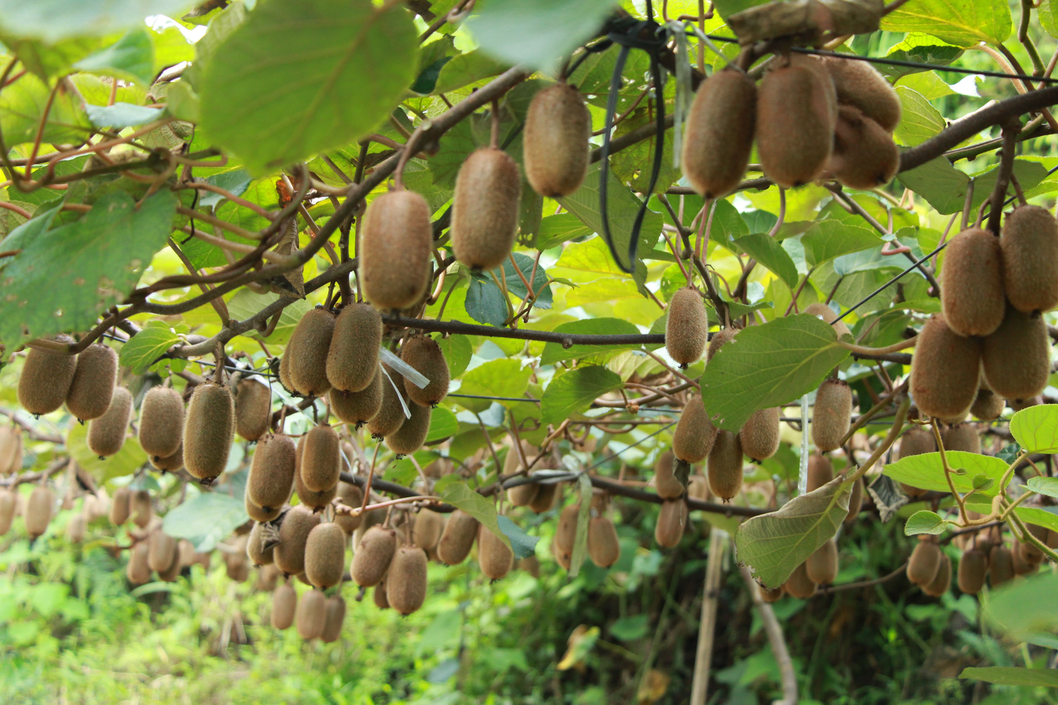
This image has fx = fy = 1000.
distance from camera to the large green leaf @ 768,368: 72.9 centimeters
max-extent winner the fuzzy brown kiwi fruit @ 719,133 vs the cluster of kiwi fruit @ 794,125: the cluster of kiwi fruit
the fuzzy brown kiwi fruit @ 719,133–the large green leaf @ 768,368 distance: 27.3 centimeters
